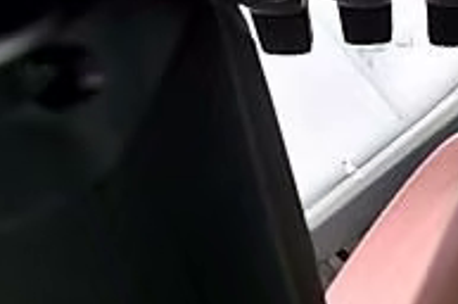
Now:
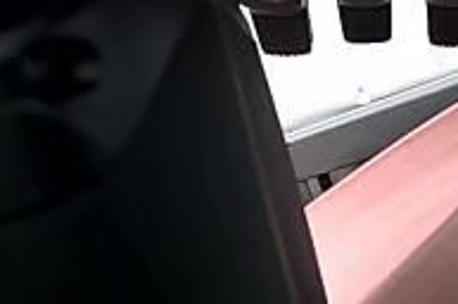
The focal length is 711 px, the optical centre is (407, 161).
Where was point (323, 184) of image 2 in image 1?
[341, 258]
